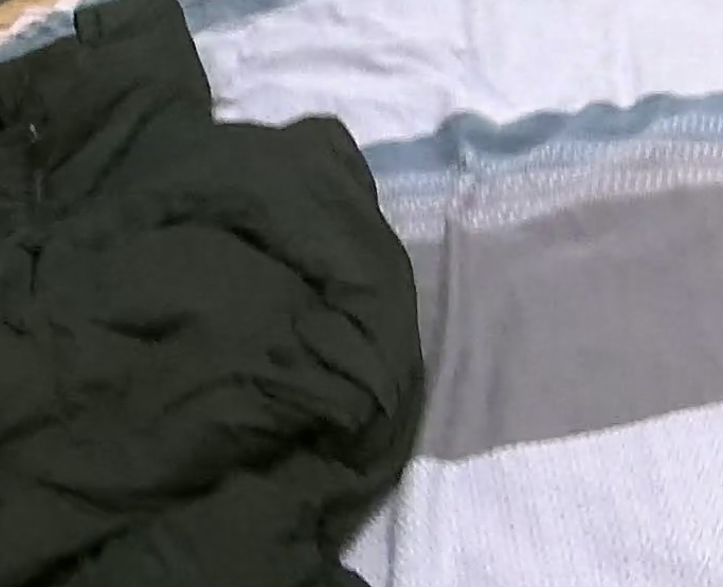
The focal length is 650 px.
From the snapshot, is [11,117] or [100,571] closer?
[100,571]

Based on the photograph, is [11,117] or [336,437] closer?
[336,437]

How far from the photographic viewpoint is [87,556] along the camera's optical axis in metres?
0.229

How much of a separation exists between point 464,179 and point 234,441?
25.1cm

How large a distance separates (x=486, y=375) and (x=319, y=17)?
483mm

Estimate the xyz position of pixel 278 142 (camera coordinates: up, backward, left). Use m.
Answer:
(0.090, -0.376, 0.046)

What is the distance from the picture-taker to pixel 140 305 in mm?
296

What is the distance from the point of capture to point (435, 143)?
1.486 ft

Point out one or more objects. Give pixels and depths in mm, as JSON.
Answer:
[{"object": "collar", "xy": [83, 58], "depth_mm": 478}]

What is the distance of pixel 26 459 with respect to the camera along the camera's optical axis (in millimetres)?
255

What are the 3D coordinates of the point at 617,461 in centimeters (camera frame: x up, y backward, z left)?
(-7.1, -27.6, -11.8)

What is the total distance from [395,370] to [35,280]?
29.0cm

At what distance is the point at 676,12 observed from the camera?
1.849 ft

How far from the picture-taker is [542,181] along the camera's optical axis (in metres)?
0.406

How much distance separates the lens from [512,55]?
52.6 cm

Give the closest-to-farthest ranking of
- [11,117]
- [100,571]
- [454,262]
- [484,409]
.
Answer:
1. [100,571]
2. [484,409]
3. [454,262]
4. [11,117]

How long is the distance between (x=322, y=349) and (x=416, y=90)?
308 millimetres

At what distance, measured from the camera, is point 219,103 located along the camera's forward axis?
0.570 metres
